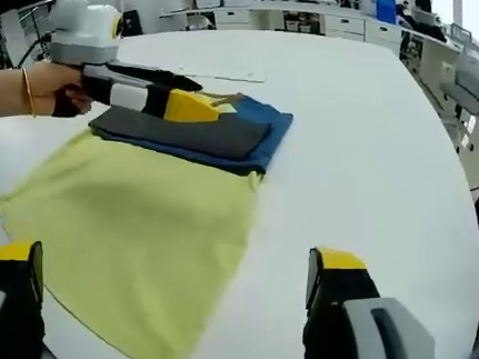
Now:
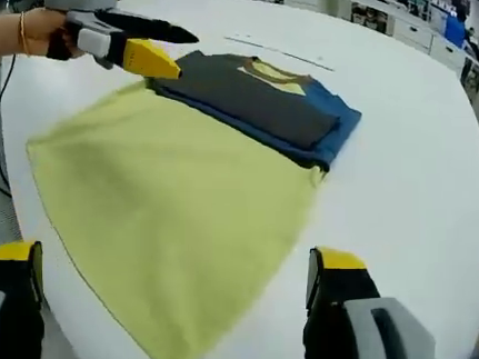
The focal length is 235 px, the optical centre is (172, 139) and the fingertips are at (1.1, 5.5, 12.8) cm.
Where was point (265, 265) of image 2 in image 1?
[222, 269]
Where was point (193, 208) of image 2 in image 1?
[150, 231]
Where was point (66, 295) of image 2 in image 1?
[51, 321]
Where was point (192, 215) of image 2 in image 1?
[150, 237]
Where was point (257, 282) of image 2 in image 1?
[219, 285]
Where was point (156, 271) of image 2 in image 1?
[128, 290]
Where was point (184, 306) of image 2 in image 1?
[160, 316]
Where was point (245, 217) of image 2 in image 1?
[195, 231]
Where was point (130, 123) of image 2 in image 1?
[86, 169]
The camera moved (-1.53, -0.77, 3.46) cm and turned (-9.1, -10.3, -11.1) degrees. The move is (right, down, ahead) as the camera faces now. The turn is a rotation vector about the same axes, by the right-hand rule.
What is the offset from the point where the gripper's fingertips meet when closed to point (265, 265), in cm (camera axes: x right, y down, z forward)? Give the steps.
Match in image 1: (222, 269)
Lens distortion: too large to triangulate
Estimated depth ≈ 15.6 cm
Right of the camera ≈ 7.3 cm
Down from the camera ≈ 9.9 cm
From the fingertips = (right, down, depth) - fingertips = (7.3, 9.9, 15.6) - (1.1, 5.5, 12.8) = (6.2, 4.4, 2.8) cm
Between the fingers? no
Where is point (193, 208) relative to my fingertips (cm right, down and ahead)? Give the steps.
Match in image 1: (150, 231)
Lens distortion: too large to triangulate
Estimated depth ≈ 21.1 cm
Right of the camera ≈ 2.0 cm
Down from the camera ≈ 6.4 cm
From the fingertips = (right, down, depth) - fingertips = (2.0, 6.4, 21.1) - (1.1, 5.5, 12.8) = (0.9, 0.9, 8.3) cm
Between the fingers? no
